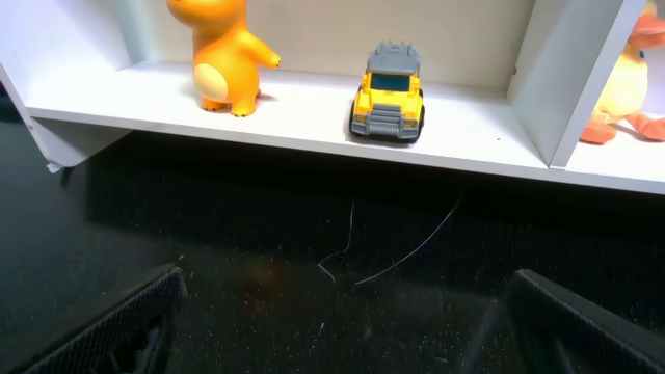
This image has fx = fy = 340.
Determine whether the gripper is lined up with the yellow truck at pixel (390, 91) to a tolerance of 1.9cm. nope
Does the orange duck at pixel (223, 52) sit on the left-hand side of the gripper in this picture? yep
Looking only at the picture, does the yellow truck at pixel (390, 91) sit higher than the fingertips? yep
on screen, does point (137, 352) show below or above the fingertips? below
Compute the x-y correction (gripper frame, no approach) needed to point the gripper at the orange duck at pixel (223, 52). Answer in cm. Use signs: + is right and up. -10.9, 4.8
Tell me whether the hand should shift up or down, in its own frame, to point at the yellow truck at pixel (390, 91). up
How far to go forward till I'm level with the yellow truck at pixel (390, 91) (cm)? 20.7
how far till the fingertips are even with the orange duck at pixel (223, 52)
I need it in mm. 253
